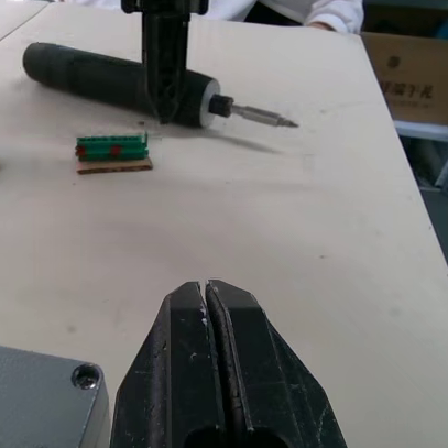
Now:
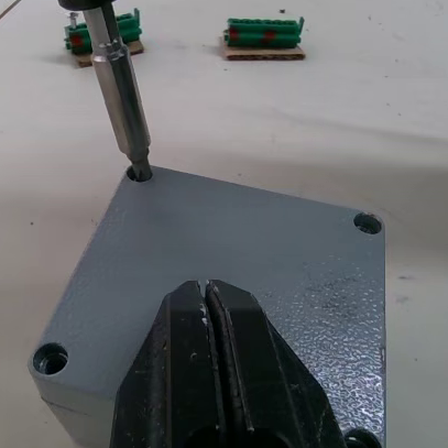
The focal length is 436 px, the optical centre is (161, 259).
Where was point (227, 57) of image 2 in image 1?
[77, 172]
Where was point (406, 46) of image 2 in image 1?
[251, 152]
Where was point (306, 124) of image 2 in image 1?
[140, 236]
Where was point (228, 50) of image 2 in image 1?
[78, 164]
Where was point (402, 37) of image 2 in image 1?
[248, 144]
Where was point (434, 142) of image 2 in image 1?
[261, 246]
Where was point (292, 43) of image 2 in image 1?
[139, 155]
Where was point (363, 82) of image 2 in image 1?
[205, 188]
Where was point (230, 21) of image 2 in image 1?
[78, 140]
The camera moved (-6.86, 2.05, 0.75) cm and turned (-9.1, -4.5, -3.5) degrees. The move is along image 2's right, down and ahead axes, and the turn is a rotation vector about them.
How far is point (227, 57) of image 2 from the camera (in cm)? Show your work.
Same point in image 1: (77, 172)
Lens distortion: small
Without the rotation = (77, 172) rotated by (9.1, 4.5, 3.5) degrees = (117, 94)
Disparity in x = 117 - 227 = -110 px
Pixels from centre = 117 - 161 = -44 px
Depth = (focal length * move right - pixels from centre * move ahead) / disparity = (436 * (-6.86) - (-44) * 0.75) / (-110) = (-2990.96 - (-33)) / (-110) = -2957.96 / (-110) = 26.9 cm
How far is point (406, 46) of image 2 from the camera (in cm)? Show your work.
Same point in image 1: (251, 152)
Lens distortion: too large to triangulate
Estimated depth ~ 28.7 cm
